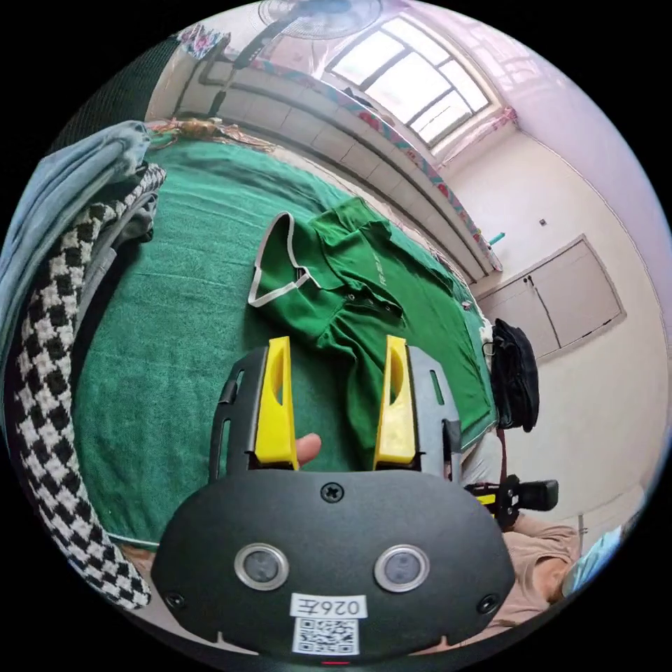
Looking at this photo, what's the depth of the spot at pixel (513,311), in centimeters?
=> Roughly 217.1 centimeters
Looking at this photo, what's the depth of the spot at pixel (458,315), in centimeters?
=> Roughly 80.2 centimeters
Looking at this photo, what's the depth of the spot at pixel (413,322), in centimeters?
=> Roughly 49.7 centimeters
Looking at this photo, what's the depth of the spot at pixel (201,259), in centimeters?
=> Roughly 22.2 centimeters
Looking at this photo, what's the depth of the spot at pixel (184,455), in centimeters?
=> Roughly 13.2 centimeters
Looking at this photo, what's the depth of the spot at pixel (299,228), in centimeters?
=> Roughly 31.5 centimeters
